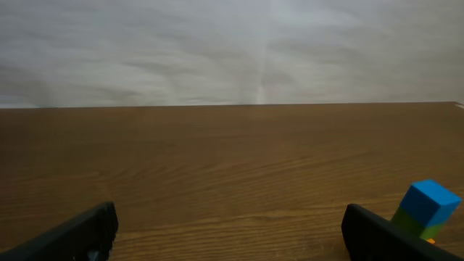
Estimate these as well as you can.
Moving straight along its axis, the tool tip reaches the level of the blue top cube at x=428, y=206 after 103 millimetres.
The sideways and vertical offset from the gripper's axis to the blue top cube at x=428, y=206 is 180 millimetres right and 84 millimetres down.
